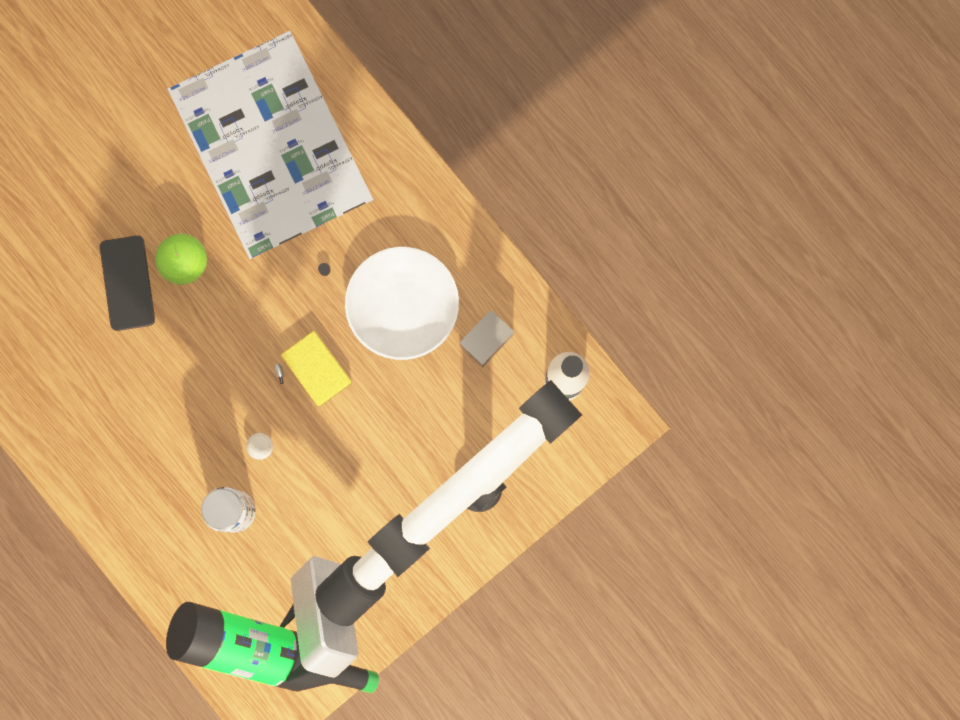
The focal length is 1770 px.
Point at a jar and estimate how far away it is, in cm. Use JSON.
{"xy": [228, 510], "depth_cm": 253.2}
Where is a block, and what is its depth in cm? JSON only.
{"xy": [486, 338], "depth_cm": 265.2}
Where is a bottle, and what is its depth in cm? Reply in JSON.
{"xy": [568, 373], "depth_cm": 246.8}
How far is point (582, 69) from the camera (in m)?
3.595
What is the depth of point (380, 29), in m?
3.603
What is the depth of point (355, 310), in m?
2.687
